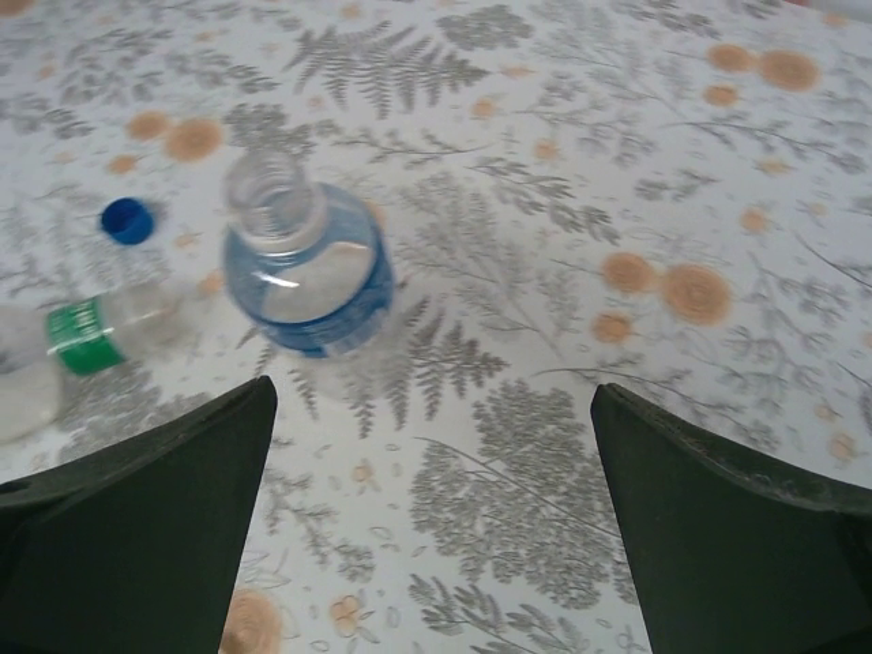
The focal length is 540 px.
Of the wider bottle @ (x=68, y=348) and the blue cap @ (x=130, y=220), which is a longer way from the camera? The blue cap.
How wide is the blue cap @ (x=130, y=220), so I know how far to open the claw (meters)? 0.033 m.
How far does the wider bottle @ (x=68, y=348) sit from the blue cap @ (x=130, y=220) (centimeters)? 11.3 cm.
